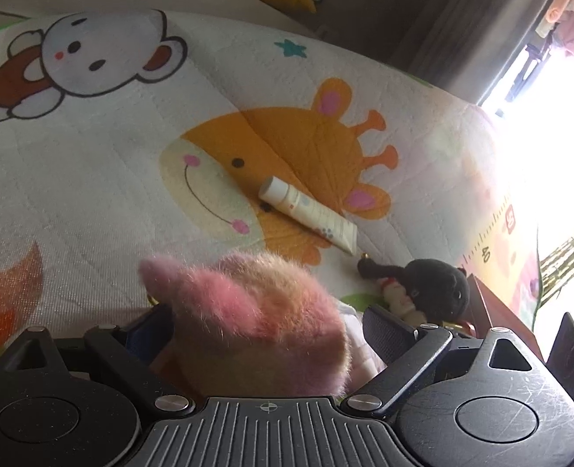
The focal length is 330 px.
Pixel [548, 255] has a depth from the camera of 60.5cm.
Pixel [536, 239] has a depth from the camera of 57.8cm.
Pixel [169, 92] has a depth from the camera of 33.0cm.
Pixel [382, 280] has a depth from the camera of 34.9cm.
Pixel [213, 223] has a depth from the camera of 27.4cm.
Pixel [495, 5] has a depth from the camera of 54.9cm.
distance from pixel [338, 124] to pixel [169, 92] is roughly 20.0cm
